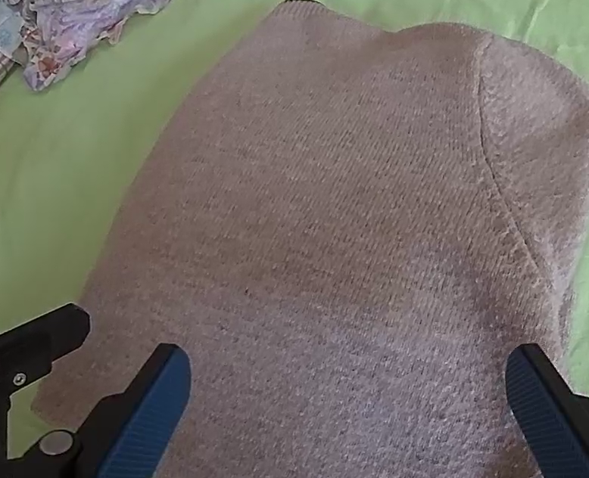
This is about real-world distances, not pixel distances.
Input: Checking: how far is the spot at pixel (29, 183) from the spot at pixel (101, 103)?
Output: 10.4 centimeters
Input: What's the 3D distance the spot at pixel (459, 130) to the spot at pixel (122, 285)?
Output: 17.0 centimeters
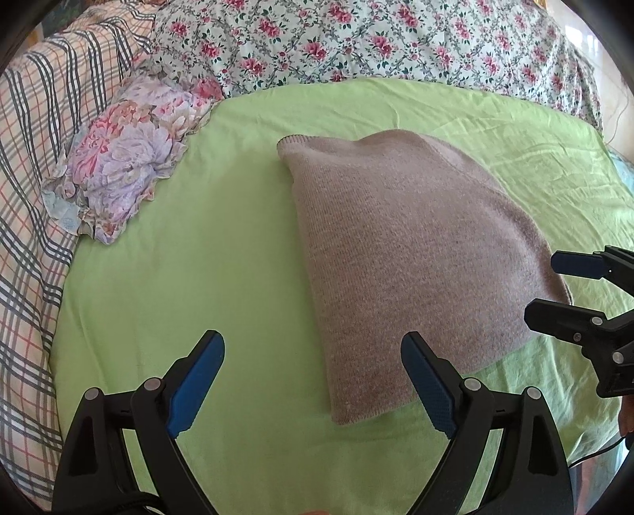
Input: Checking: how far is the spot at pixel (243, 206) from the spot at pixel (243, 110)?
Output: 28.9 centimeters
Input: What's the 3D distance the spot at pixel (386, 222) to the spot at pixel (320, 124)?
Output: 30.2 centimeters
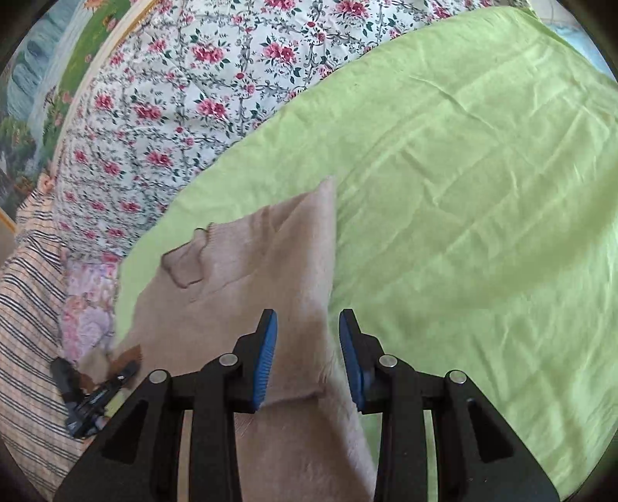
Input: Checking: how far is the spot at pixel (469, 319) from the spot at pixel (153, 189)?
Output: 54.8 centimeters
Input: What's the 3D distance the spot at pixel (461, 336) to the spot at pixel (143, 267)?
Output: 56.9 centimeters
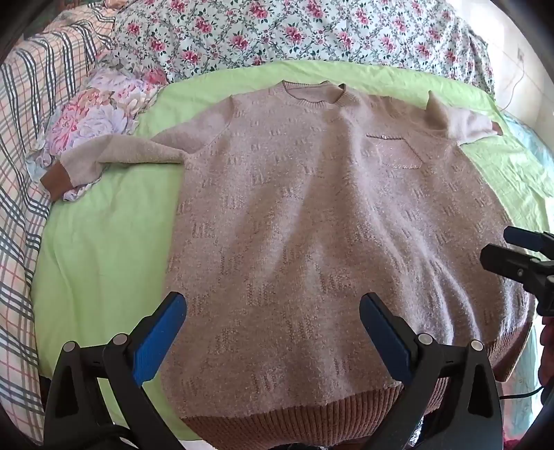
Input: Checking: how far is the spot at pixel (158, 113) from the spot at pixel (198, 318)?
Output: 49.5 centimeters
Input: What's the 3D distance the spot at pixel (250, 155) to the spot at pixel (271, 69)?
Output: 33.8 centimeters
